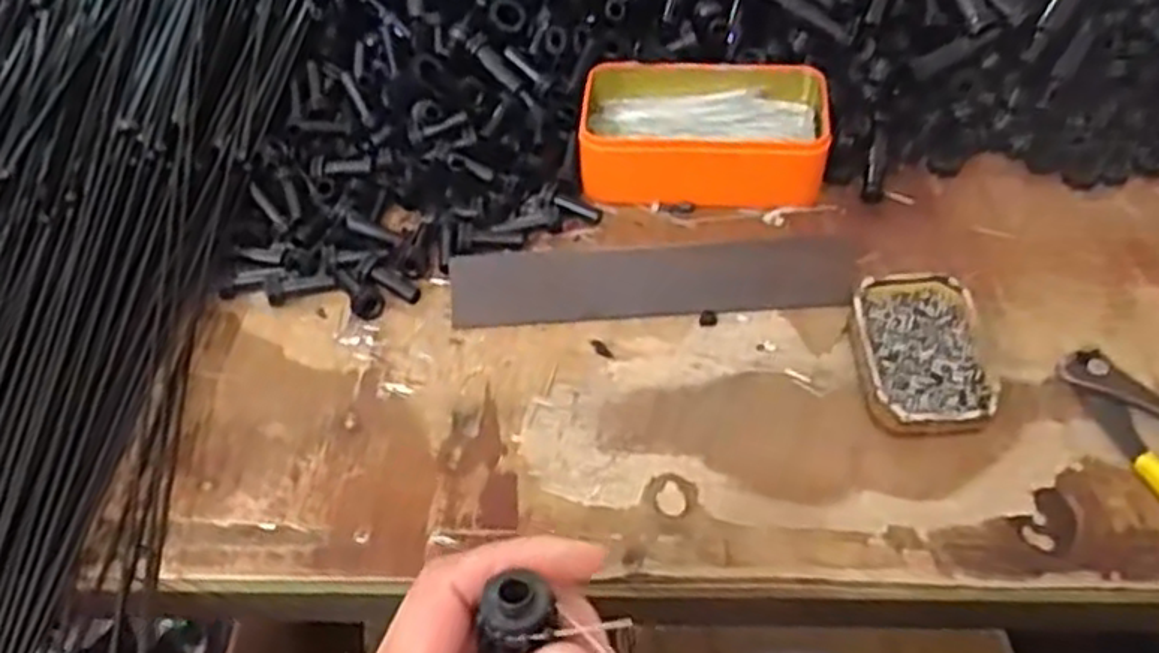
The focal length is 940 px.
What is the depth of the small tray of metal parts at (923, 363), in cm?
48.0
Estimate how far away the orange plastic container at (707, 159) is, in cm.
57.1
